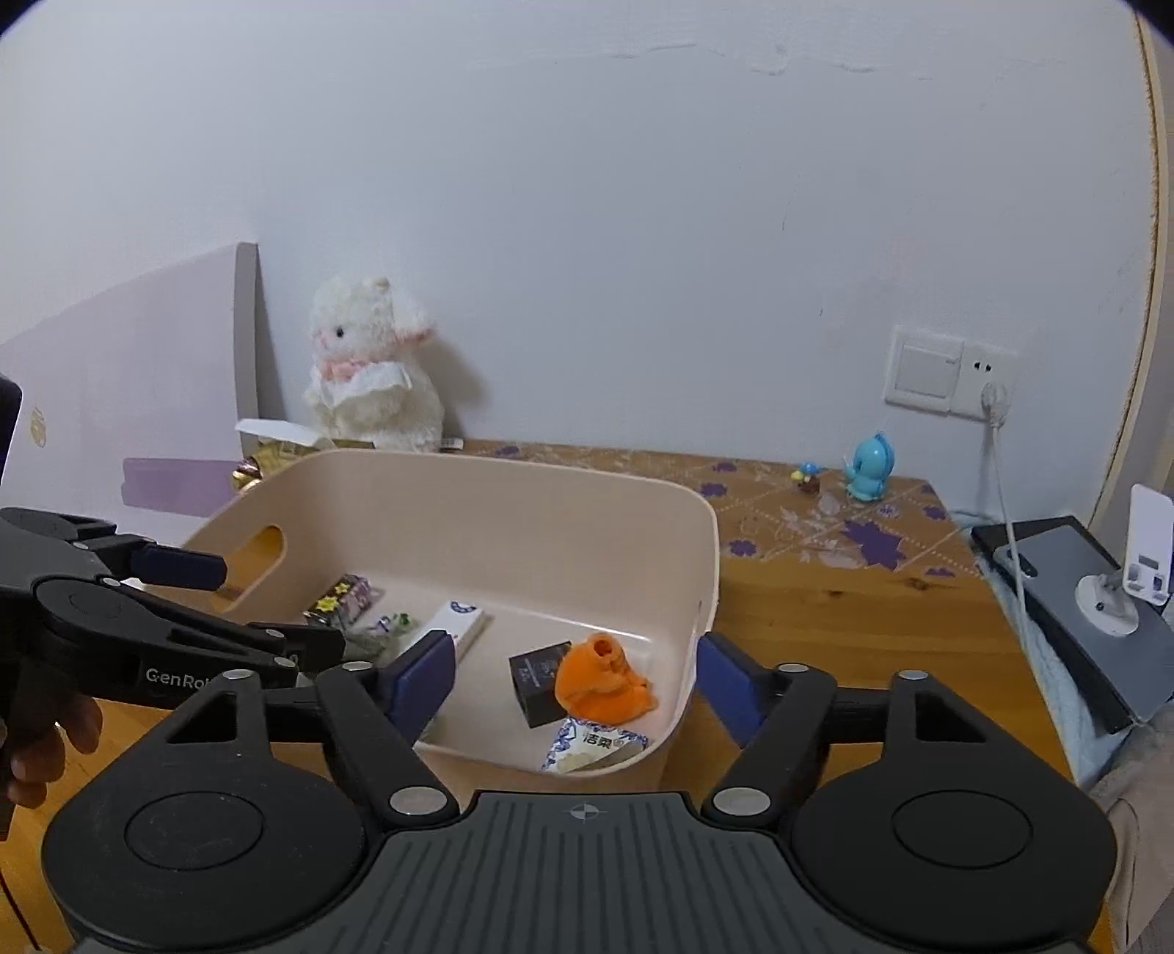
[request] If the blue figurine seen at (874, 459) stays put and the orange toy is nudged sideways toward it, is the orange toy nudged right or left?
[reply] right
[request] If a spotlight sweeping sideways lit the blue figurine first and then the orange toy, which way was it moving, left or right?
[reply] left
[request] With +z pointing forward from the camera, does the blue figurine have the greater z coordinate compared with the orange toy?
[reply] yes
